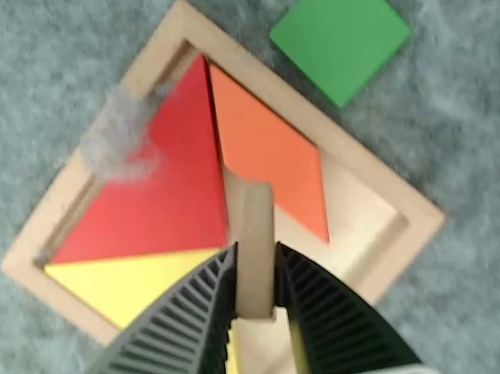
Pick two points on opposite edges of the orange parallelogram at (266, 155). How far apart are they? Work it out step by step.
True size ≈ 2.4 cm
Edges: (247, 180), (290, 126)
Apparent size = sqrt((290 - 247)^2 + (180 - 126)^2) = 69 px
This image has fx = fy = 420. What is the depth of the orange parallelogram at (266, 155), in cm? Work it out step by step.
Depth = focal length * true size / apparent size = 420 * 2.4 / 69 = 14.6 cm
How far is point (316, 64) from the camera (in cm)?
14.2
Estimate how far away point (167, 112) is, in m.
0.14
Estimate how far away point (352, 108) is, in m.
0.15
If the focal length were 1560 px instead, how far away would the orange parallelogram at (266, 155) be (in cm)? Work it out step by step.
Depth = focal length * true size / apparent size = 1560 * 2.4 / 69 = 54.3 cm
